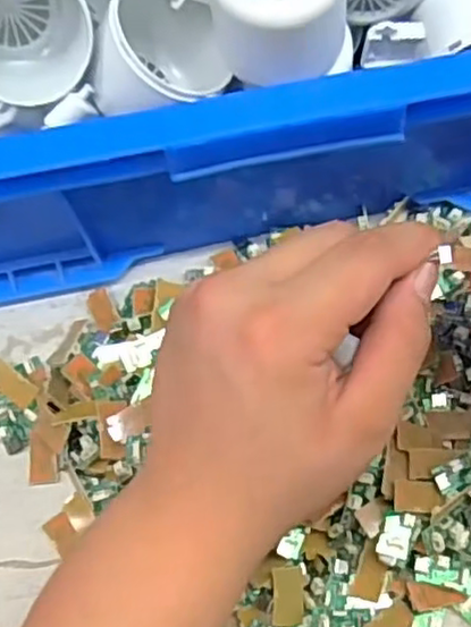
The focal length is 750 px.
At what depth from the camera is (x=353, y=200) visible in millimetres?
450

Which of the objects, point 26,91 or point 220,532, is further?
point 26,91

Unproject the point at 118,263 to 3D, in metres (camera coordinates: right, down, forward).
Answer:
(-0.066, -0.026, 0.450)

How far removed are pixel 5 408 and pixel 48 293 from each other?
73mm

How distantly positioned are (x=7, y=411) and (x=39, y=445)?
0.101 feet

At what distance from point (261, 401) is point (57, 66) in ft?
0.730

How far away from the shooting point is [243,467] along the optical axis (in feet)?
0.819

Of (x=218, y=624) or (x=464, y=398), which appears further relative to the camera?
(x=464, y=398)

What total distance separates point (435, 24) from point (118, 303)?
0.217 metres

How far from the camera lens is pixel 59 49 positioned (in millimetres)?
384

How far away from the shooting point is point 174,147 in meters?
0.346

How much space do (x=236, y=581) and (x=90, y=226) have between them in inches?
9.46

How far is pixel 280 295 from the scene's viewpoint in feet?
0.799

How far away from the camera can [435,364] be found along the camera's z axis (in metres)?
0.385

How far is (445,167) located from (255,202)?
116 millimetres

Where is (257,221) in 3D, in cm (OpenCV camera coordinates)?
(1.4, -5.2, 46.0)

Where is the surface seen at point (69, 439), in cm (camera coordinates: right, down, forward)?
(-8.6, 6.7, 39.5)

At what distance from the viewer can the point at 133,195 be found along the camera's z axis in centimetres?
44.7

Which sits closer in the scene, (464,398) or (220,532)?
(220,532)

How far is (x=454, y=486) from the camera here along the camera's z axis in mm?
347

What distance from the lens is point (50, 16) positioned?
379mm
